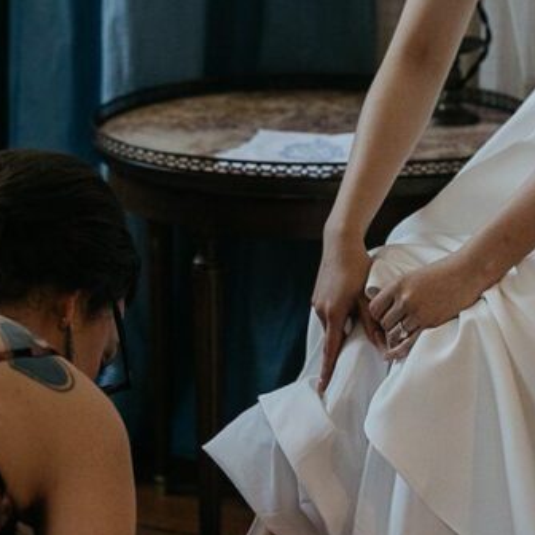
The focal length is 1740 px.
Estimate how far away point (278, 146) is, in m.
2.38
